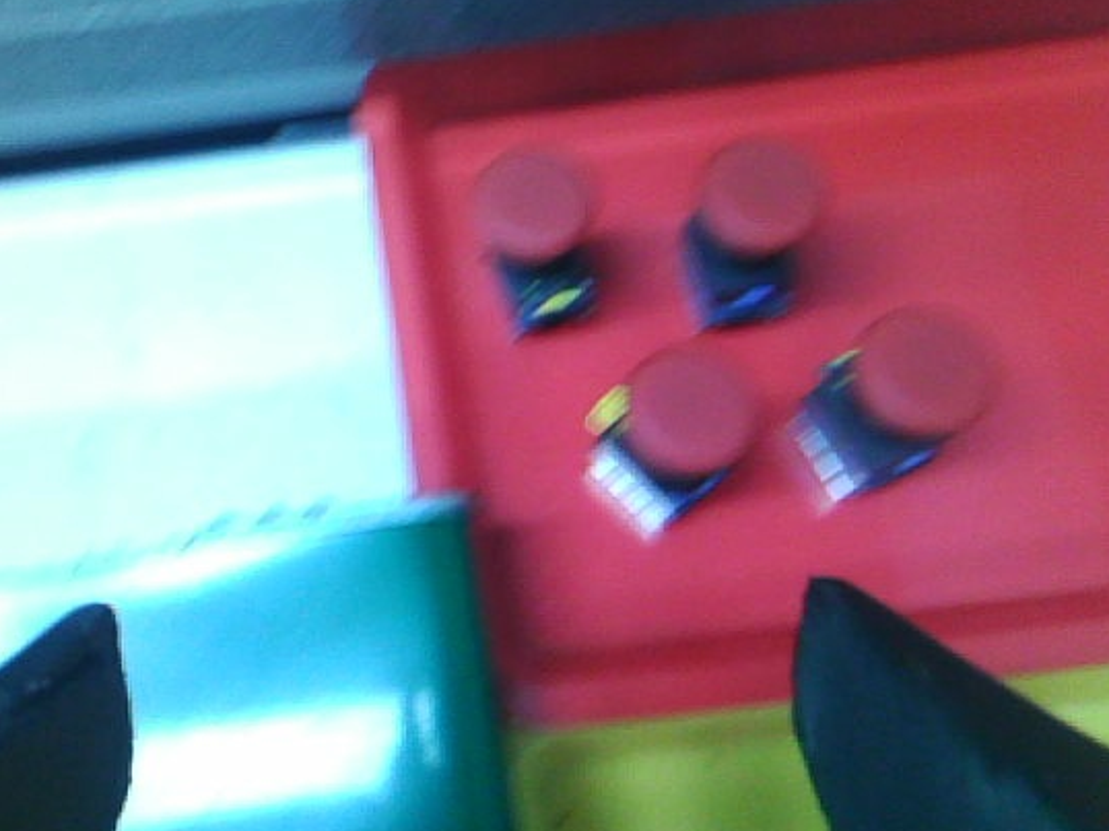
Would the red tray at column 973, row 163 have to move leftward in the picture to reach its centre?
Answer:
yes
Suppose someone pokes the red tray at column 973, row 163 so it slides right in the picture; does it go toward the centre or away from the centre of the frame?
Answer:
away from the centre
